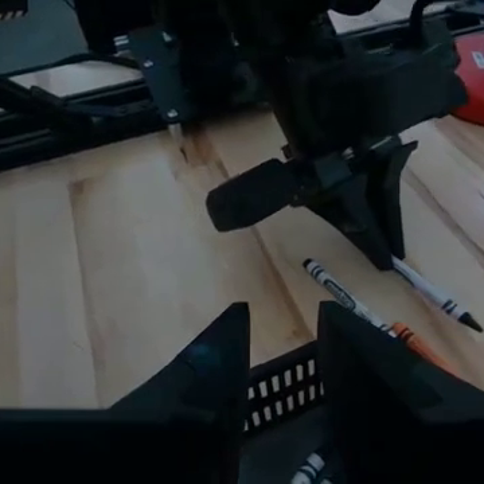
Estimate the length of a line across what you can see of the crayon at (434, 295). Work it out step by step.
True span: about 7.0 cm
Endpoints: (392, 262), (481, 331)
Apparent span = sqrt((481 - 392)^2 + (331 - 262)^2) = 113 px
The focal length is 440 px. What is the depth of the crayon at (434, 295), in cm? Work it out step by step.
Distance from the camera = focal length * true span / apparent span = 440 * 7.0 / 113 = 27.3 cm
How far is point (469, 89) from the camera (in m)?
0.414
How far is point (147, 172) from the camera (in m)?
0.395
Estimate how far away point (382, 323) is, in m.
0.279
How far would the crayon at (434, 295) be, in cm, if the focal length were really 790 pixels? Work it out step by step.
Distance from the camera = focal length * true span / apparent span = 790 * 7.0 / 113 = 48.9 cm
